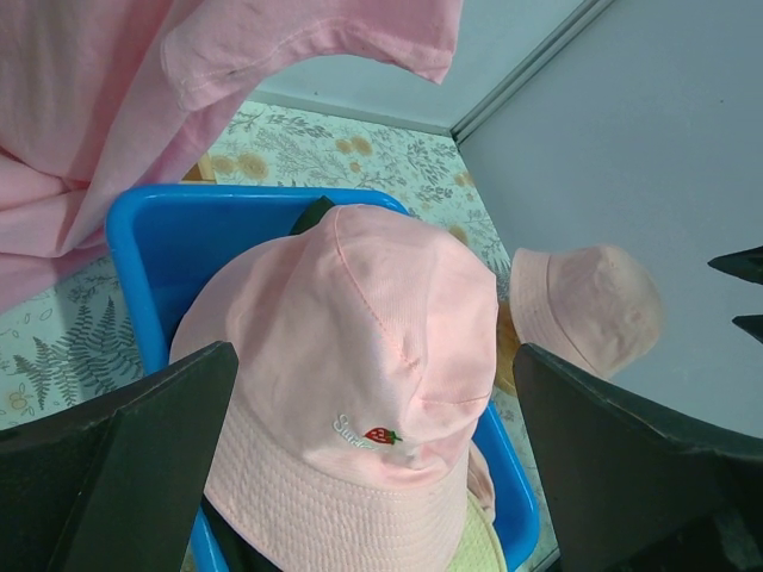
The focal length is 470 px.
Looking across the image horizontally, which side of the blue bin at (x=173, y=235) are the gripper fingers on?
Right.
Ignoring horizontal offset, is the blue bin at (x=173, y=235) down or up from the small strawberry emblem at (x=383, y=435) in the frame?
Up.
If the small strawberry emblem at (x=383, y=435) is the reference, is the blue bin at (x=173, y=235) farther from the camera or closer?
Farther.
To get to the small strawberry emblem at (x=383, y=435), must the blue bin at (x=173, y=235) move right or left in the picture?
Right.
